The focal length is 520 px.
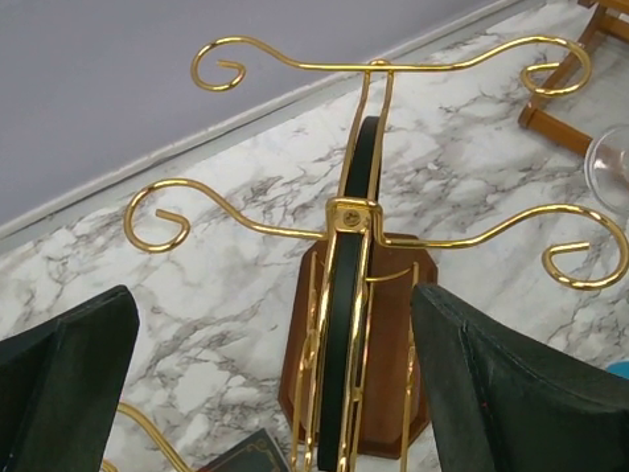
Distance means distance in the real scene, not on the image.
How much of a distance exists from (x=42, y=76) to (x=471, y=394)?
1.726 ft

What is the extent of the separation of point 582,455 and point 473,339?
3.9 centimetres

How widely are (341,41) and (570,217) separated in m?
0.331

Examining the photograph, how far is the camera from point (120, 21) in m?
0.486

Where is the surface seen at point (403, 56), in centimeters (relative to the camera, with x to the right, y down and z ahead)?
(11.4, -23.0, 66.3)

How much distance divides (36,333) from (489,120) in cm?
58.2

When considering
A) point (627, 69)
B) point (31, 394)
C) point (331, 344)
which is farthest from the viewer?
point (627, 69)

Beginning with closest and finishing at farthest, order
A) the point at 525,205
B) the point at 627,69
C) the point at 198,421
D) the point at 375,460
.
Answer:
the point at 375,460 < the point at 198,421 < the point at 525,205 < the point at 627,69

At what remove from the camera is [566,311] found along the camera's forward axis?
498mm

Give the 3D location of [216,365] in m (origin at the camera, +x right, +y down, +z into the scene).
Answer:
(-0.098, 0.129, 0.513)

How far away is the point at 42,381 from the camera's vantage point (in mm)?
92

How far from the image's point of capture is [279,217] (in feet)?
1.898

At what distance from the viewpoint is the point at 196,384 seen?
1.665 feet

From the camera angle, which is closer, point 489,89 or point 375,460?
point 375,460

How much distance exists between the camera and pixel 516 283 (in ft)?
1.690

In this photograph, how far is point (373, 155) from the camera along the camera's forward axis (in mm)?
264

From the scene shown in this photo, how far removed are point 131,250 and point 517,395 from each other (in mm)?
555

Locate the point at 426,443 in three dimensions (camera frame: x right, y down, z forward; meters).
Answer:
(0.099, 0.184, 0.462)

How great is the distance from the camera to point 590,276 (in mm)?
509

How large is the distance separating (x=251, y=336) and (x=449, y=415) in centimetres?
42.1

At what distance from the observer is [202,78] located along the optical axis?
58.4cm

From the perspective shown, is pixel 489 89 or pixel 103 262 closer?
pixel 103 262

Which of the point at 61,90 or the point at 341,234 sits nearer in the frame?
the point at 341,234
